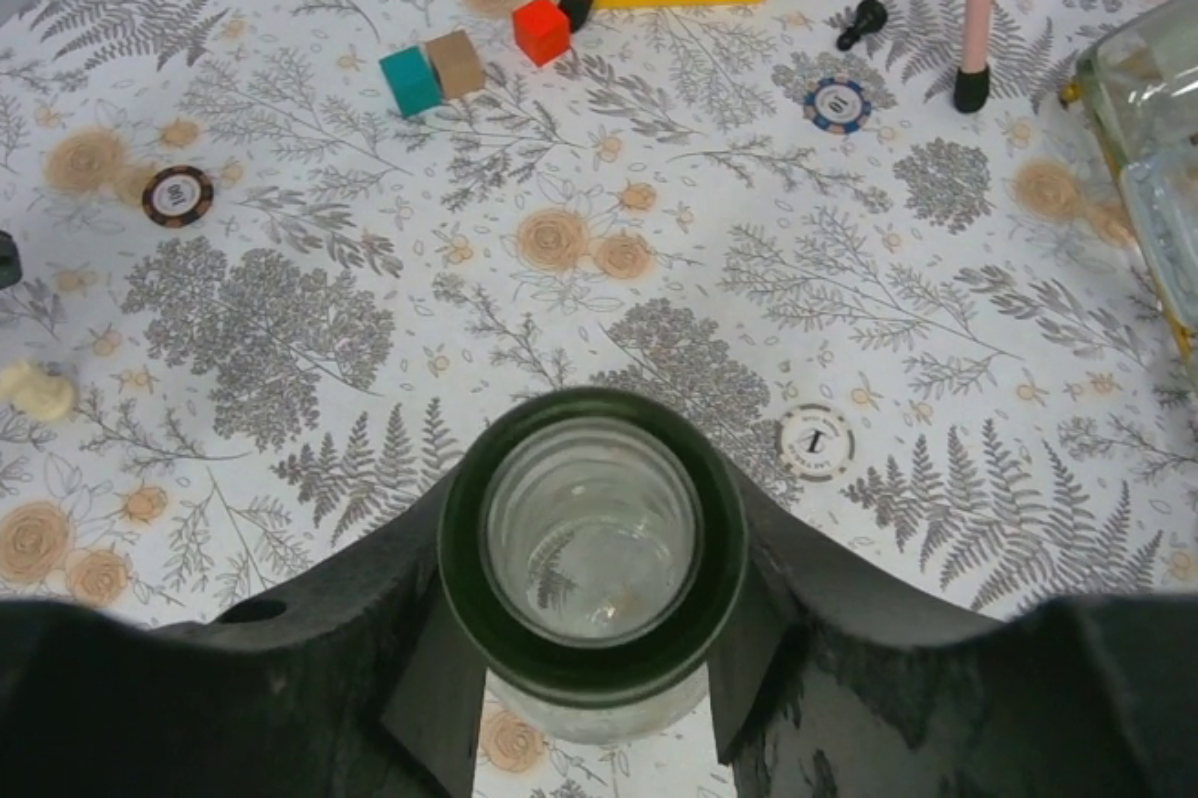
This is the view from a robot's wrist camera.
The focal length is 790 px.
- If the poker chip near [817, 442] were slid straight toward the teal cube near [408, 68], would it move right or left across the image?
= left
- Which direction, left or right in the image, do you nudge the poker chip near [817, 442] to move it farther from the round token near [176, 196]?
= right
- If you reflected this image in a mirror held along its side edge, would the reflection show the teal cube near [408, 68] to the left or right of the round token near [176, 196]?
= left
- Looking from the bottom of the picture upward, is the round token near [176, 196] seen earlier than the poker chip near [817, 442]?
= no
